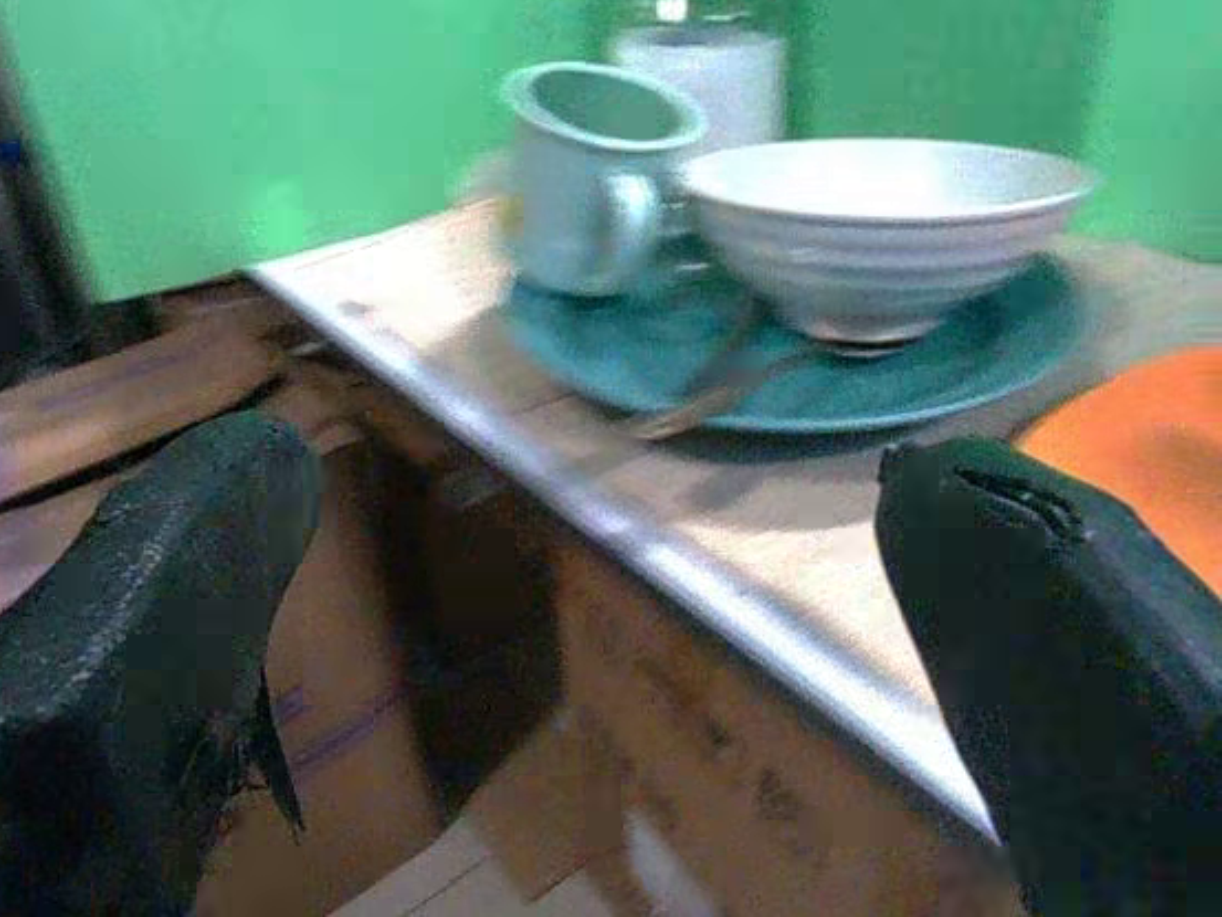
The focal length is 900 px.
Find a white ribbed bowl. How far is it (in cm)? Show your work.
Location: (865, 237)
Endpoints: (712, 240), (1048, 240)
Span in the image = 1048 - 712 = 336 px
Real span ≈ 10.4 cm
Depth = focal length * real span / span in the image = 900 * 10.4 / 336 = 27.9 cm
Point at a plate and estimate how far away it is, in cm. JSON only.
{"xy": [630, 352], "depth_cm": 34.5}
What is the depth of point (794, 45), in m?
0.492
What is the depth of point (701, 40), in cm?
45.3
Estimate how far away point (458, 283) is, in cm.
44.6
